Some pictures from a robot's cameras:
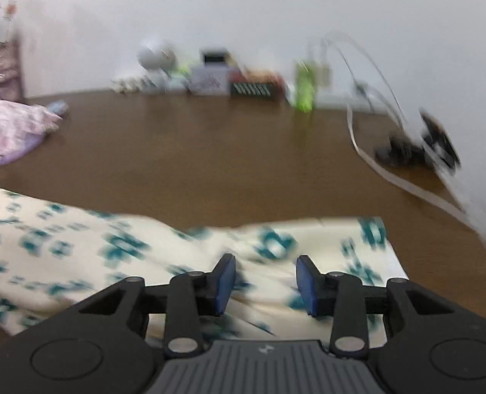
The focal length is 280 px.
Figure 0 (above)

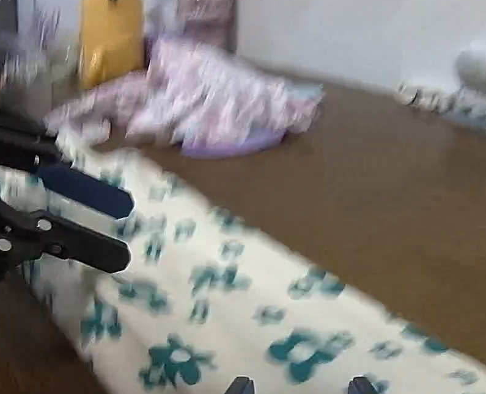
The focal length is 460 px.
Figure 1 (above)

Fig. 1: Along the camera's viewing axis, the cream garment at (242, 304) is 21.7cm out.
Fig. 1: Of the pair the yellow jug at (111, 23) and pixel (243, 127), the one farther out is the yellow jug at (111, 23).
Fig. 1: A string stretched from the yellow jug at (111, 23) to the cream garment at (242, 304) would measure 82.0cm.
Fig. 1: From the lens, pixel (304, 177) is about 41.1cm away.
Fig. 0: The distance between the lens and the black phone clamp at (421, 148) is 34.6cm.
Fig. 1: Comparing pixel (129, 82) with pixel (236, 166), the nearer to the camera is pixel (236, 166).
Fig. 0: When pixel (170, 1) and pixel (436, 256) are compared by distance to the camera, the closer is pixel (436, 256).
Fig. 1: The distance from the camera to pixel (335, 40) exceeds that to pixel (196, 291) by 62.3cm.
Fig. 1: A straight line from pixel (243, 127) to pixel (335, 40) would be 47.0cm long.
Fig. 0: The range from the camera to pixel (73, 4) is 60.4cm.
